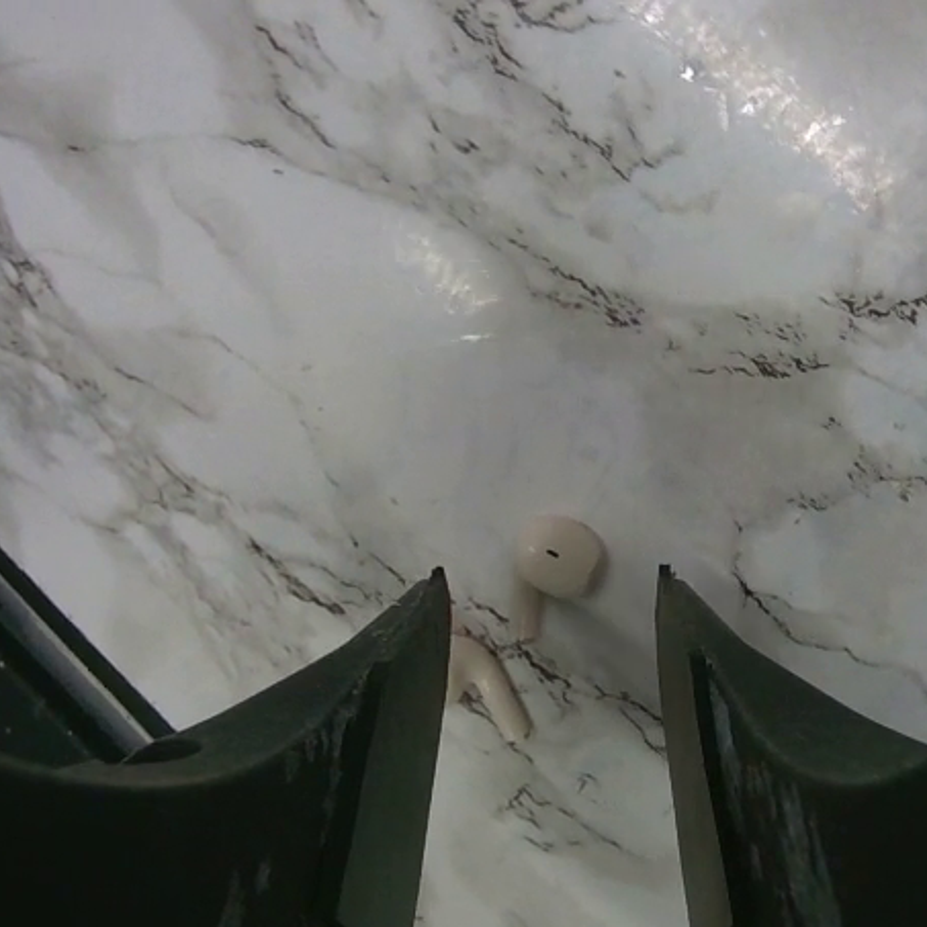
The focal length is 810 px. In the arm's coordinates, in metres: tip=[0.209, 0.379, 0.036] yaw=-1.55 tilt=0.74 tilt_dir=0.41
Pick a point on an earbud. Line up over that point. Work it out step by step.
Earbud: pixel (559, 551)
Where the gripper would land: (587, 570)
Offset right in the picture ≈ -0.006 m
Offset up in the picture ≈ 0.003 m
Picture right, in the arm's axes = (cos(yaw), sin(yaw)) = (cos(-1.55), sin(-1.55)) = (0.021, -1.000)
Picture up, in the arm's axes = (-sin(yaw), cos(yaw)) = (1.000, 0.021)
Move = offset right · picture right + offset up · picture up = -0.006 · (0.021, -1.000) + 0.003 · (1.000, 0.021) = (0.003, 0.006) m
New position = tip + move = (0.209, 0.379) + (0.003, 0.006) = (0.212, 0.385) m
Distance to move = √(0.003² + 0.006²) = 0.007 m
Lined up before moving (within 0.02 m)? 0.007 < 0.02, so yes
